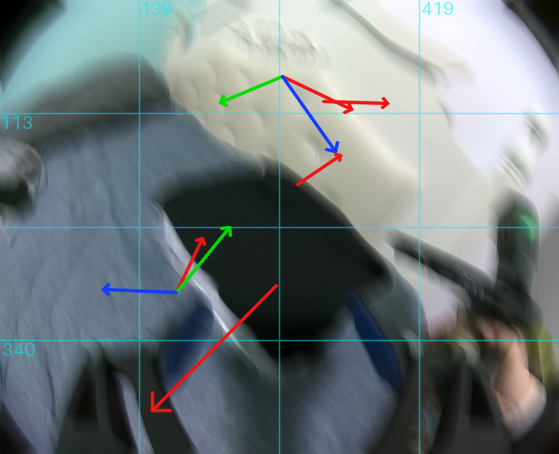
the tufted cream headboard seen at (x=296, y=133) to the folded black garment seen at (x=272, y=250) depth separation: 0.26 metres
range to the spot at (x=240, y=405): 0.22 metres
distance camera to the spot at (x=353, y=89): 0.37 metres
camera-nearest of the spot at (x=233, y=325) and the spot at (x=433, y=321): The spot at (x=233, y=325)
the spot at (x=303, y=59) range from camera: 0.40 metres
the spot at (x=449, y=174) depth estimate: 0.33 metres
